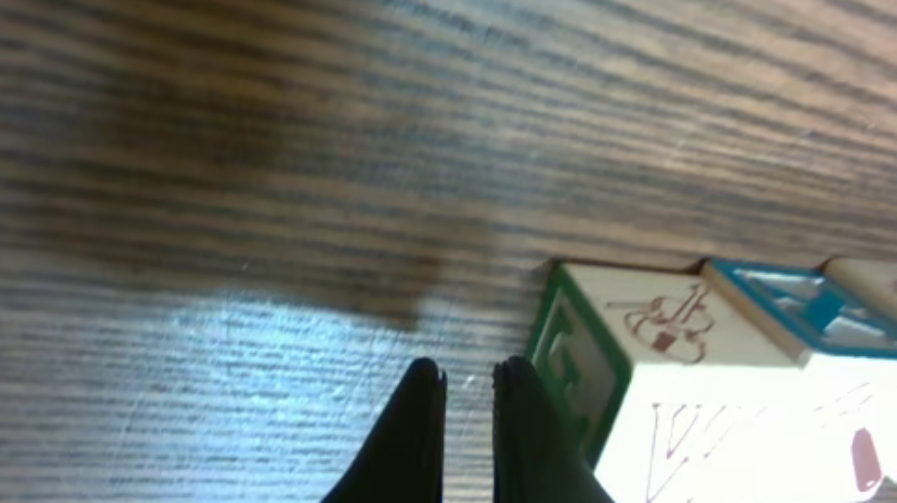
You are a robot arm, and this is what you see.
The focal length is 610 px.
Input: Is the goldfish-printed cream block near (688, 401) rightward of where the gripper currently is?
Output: Yes.
